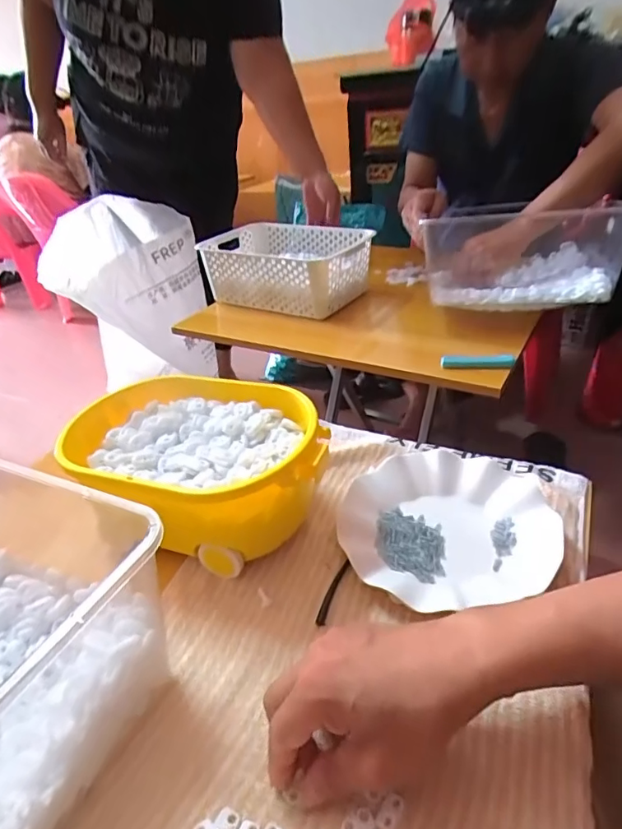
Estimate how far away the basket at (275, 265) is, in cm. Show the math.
Endpoints: (198, 253), (369, 265)
Physical span ≈ 33.6 cm
Apparent span = √((369 - 198)² + (265 - 253)²) = 171 px
Focal length ≈ 510 px
Depth = focal length × physical span / apparent span = 510 × 33.6 / 171 = 100.2 cm
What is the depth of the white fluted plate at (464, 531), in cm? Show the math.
Endpoints: (336, 534), (564, 534)
Physical span ≈ 20.3 cm
Apparent span = 564 - 336 = 228 px
Depth = focal length × physical span / apparent span = 510 × 20.3 / 228 = 45.4 cm
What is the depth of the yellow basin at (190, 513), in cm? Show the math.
Endpoints: (53, 453), (329, 451)
Physical span ≈ 26.0 cm
Apparent span = √((329 - 53)² + (453 - 451)²) = 276 px
Depth = focal length × physical span / apparent span = 510 × 26.0 / 276 = 48.0 cm
